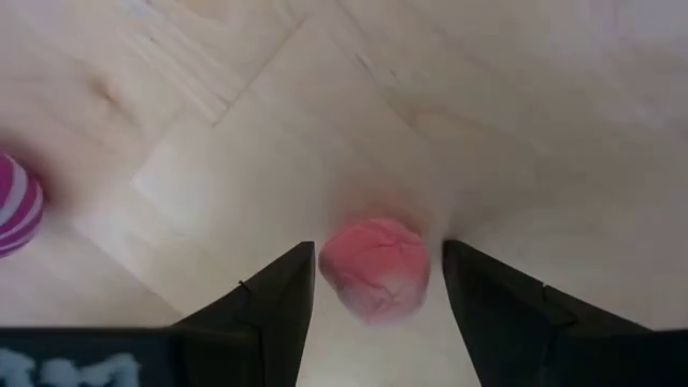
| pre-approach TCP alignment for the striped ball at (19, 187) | 12.5 cm left; 1.6 cm up |
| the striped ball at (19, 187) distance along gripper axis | 1.9 cm |
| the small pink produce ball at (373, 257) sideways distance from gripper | 0.3 cm left |
